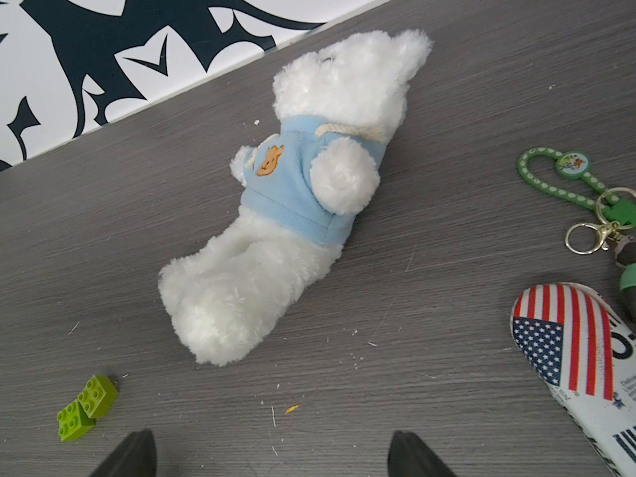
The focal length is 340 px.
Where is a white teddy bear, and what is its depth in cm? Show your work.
Position in the image: (297, 213)
Edges: (195, 356), (385, 33)
Apparent size = √((385 - 195)² + (356 - 33)²) = 375 px
True size ≈ 28.1 cm
Depth = focal length · true size / apparent size = 340 · 28.1 / 375 = 25.5 cm
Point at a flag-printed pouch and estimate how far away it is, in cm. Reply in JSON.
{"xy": [588, 379], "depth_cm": 21.3}
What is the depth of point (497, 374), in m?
0.26
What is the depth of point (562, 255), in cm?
26.7
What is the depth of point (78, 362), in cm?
45.1
